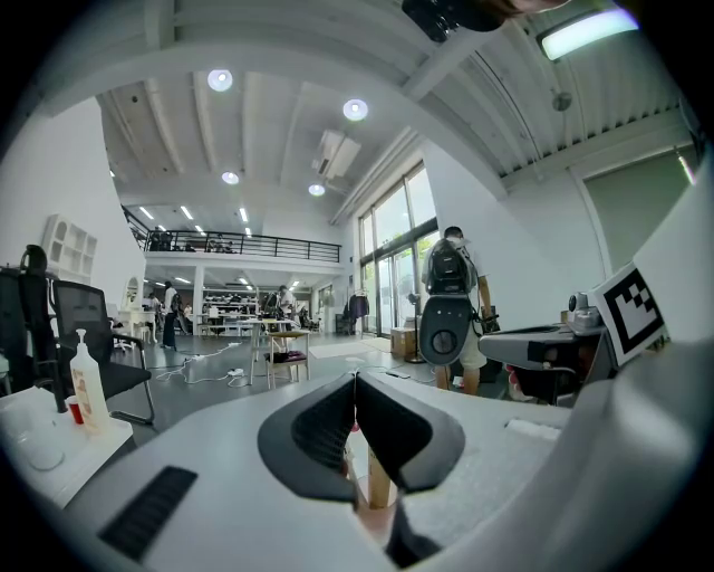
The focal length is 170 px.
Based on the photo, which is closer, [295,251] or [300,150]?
[300,150]

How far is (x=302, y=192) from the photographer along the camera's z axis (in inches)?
231.95

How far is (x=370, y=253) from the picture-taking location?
5192 millimetres

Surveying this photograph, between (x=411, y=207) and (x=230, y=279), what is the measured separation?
21.196 ft

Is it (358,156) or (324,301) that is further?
(324,301)

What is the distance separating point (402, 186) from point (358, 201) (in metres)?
1.635

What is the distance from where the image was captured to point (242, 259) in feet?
15.846

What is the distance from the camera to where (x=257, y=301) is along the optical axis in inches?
203.03

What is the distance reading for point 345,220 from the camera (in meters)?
6.251

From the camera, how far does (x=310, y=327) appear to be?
6687 mm

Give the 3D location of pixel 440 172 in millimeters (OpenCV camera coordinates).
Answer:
(1604, -2185, 2643)

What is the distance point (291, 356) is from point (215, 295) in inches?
213.26

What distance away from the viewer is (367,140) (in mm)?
3700

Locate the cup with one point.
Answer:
(377,516)

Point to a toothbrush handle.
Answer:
[380, 483]

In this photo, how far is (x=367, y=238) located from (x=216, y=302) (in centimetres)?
525.8

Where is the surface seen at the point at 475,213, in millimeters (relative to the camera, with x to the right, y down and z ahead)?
(1845, -1133, 2150)

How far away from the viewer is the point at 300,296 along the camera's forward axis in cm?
676.2

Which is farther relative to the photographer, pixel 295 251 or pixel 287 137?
pixel 295 251
